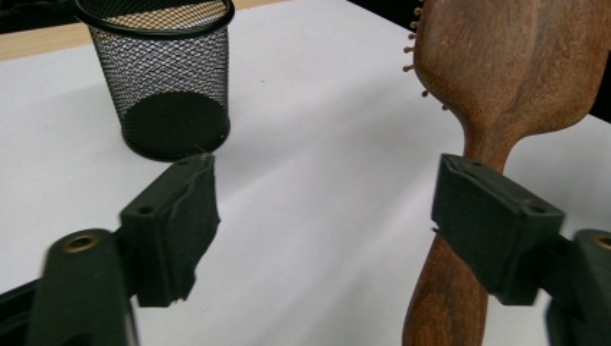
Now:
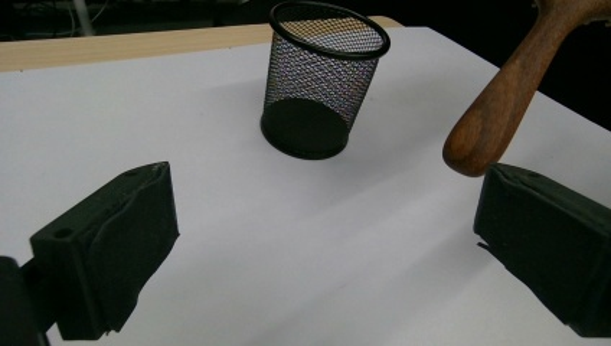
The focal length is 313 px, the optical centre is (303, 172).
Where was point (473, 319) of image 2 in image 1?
[363, 315]
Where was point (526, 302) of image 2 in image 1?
hidden
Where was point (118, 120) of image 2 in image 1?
out of view
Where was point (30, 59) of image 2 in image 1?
out of view
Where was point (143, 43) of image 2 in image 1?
out of view
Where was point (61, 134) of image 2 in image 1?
out of view
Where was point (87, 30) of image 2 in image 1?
out of view
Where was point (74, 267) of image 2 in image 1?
on the gripper
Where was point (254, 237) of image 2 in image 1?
hidden
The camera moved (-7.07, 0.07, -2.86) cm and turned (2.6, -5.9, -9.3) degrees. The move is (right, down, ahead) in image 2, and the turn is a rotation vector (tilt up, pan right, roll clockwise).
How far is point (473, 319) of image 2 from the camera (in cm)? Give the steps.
In image 1: (363, 315)
Lens distortion: small
Corrected for the turn = (363, 315) rotated by (-2.6, 5.9, 9.3) degrees = (372, 347)
Parallax in x = 372 − 473 = -101 px
Pixels from centre = 372 − 303 = 69 px
Depth = (focal length × move right − pixels from centre × move ahead) / parallax = (313 × (-7.07) − 69 × (-2.86)) / (-101) = (-2212.91 − (-197.34)) / (-101) = -2015.57 / (-101) = 20.0 cm
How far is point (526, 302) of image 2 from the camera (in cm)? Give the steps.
In image 1: hidden, so can't triangulate
Depth by eye ≈ 21.4 cm
